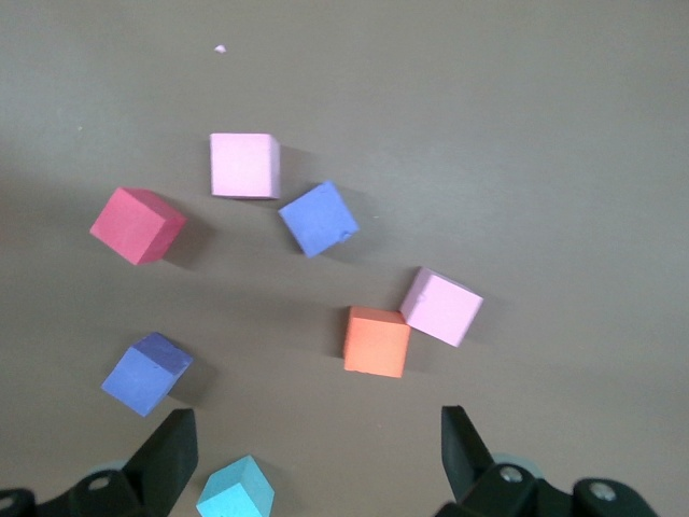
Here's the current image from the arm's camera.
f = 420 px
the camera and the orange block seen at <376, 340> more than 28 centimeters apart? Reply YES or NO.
YES
